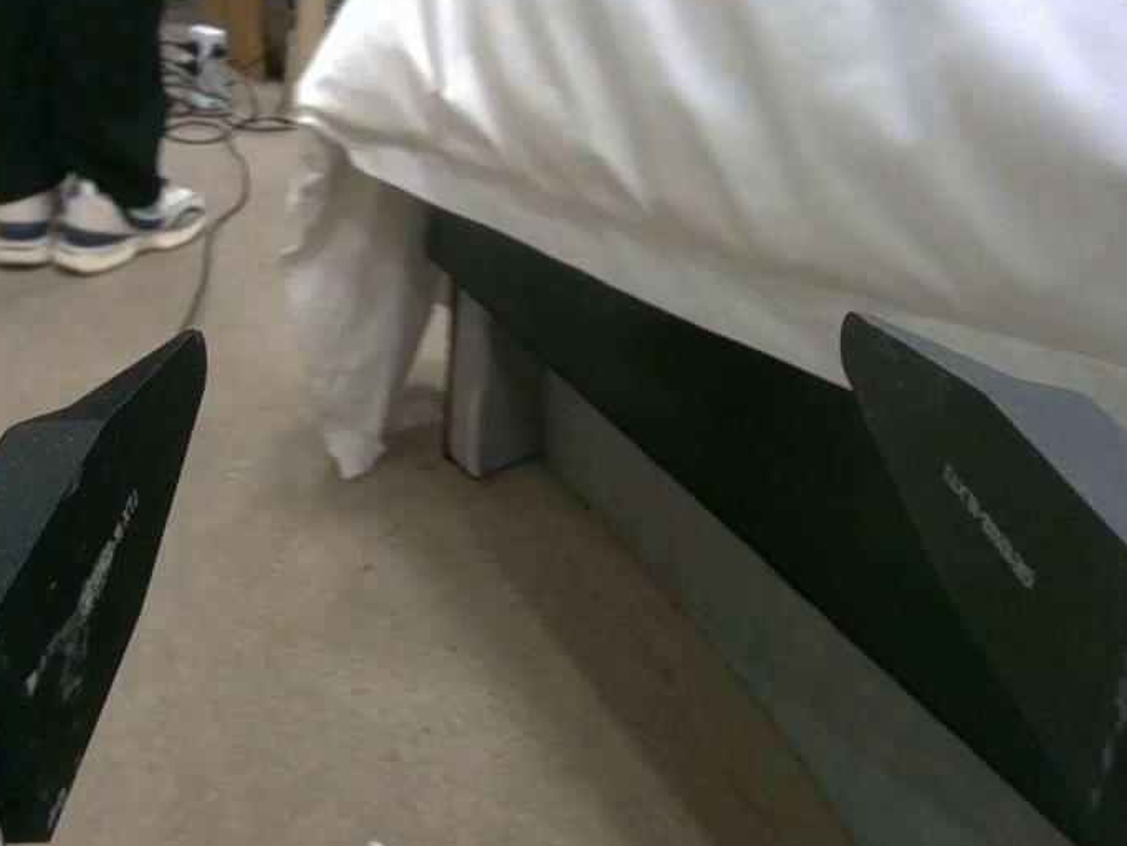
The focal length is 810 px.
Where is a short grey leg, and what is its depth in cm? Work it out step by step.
Pixel: (490, 389)
Edge pixels: (446, 384), (541, 384)
Size in the image = 541 - 446 = 95 px
True size ≈ 10.8 cm
Distance = focal length × true size / size in the image = 810 × 10.8 / 95 = 92.1 cm
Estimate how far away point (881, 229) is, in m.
0.354
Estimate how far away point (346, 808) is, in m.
0.584
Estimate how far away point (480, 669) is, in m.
0.695
